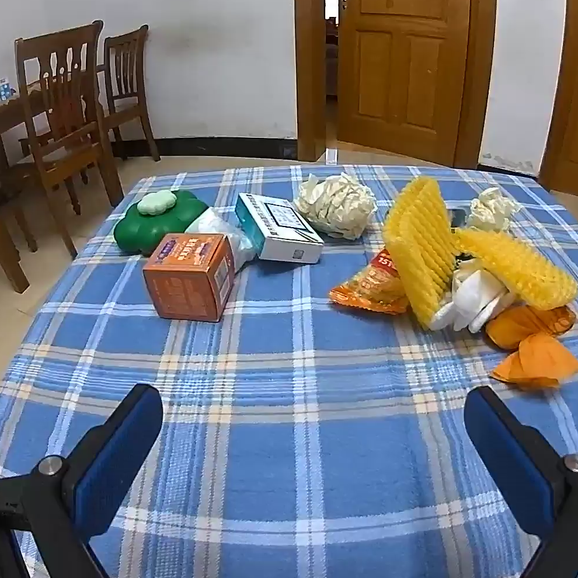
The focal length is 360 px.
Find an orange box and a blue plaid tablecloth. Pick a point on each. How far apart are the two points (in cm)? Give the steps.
Orange box: at (191, 278), depth: about 21.3 cm
Blue plaid tablecloth: at (296, 423), depth: about 17.9 cm
Difference in the image plane: about 10.1 cm
Depth difference = 21.3 - 17.9 = 3.4 cm
Straight-line distance = sqrt(difference in the image plane^2 + depth difference^2) = sqrt(10.1^2 + 3.4^2) = 10.7 cm
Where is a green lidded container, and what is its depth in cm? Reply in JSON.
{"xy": [157, 224], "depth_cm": 29.2}
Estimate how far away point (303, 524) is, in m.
0.136
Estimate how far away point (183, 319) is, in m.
0.237
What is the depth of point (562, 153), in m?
1.612
